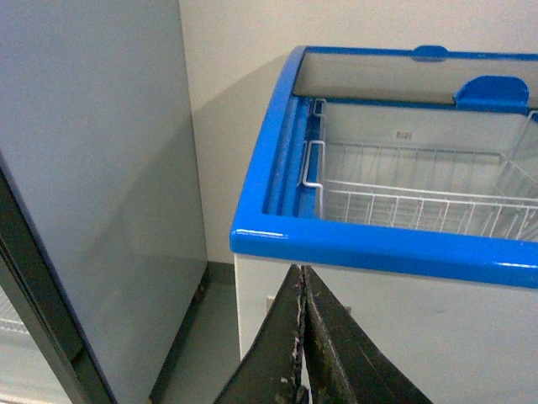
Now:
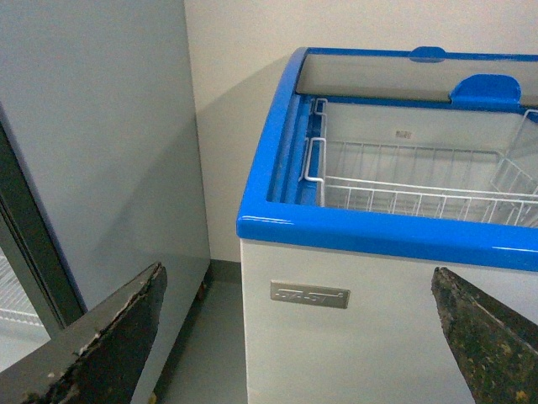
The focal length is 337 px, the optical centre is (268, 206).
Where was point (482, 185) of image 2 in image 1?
[485, 188]
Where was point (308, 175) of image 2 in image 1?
[306, 180]
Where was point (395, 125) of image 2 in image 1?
[396, 126]
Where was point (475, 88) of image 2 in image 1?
[480, 91]
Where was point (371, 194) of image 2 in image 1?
[372, 199]
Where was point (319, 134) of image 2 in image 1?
[317, 136]
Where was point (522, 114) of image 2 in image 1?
[526, 116]
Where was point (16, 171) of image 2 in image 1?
[0, 177]
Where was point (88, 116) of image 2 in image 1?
[78, 118]
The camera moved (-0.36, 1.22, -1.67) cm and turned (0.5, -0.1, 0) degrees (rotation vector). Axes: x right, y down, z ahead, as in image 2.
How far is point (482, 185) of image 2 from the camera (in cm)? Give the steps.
Same point in image 1: (485, 188)
Lens distortion: small
Without the rotation = (485, 188) rotated by (-0.5, 0.1, 0) degrees = (486, 191)
Disparity in y = 191 − 185 = 6 px, too small to triangulate
Depth ≈ 77.3 cm
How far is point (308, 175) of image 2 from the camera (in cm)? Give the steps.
Same point in image 1: (306, 180)
Lens distortion: small
Without the rotation = (306, 180) rotated by (-0.5, 0.1, 0) degrees = (307, 183)
Disparity in y = 183 − 175 = 8 px, too small to triangulate
Depth ≈ 39.9 cm
